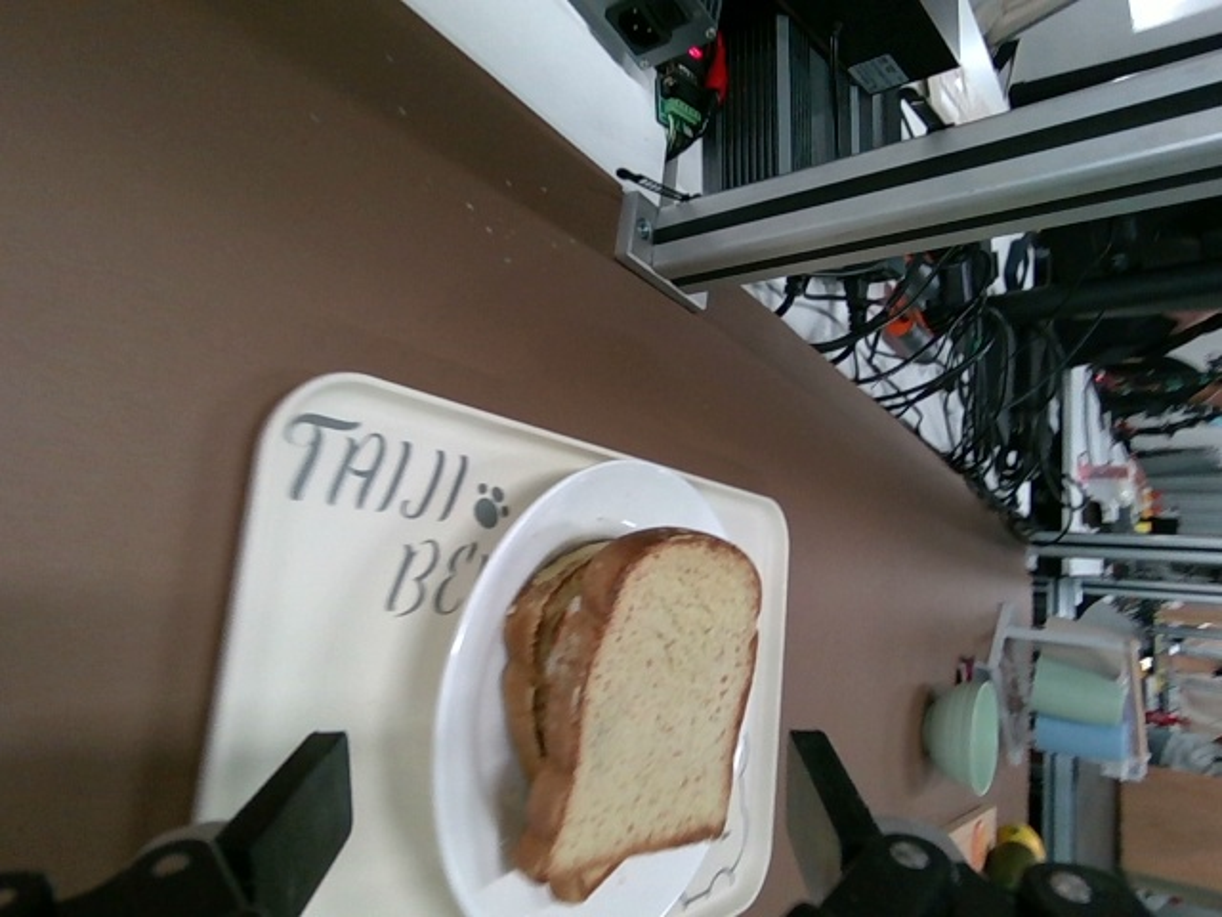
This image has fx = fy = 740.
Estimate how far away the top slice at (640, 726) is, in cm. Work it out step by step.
Actual size ≈ 14.0 cm
Edge pixels: (619, 863), (672, 529)
Size in the image = √((672 − 619)² + (863 − 529)²) = 338 px
Distance from the camera = focal length × actual size / size in the image = 740 × 14.0 / 338 = 30.7 cm
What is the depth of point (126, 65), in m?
0.220
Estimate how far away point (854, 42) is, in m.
0.488
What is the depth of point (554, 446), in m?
0.354
